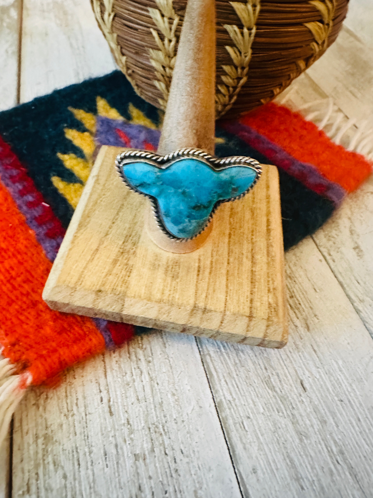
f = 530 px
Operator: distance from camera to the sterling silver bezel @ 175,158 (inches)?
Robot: ~5.6 in
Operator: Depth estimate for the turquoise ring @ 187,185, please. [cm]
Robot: ~14.5 cm
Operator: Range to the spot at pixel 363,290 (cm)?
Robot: ~19.5 cm
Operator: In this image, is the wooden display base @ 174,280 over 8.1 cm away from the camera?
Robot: yes
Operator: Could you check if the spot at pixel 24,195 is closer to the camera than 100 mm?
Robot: no
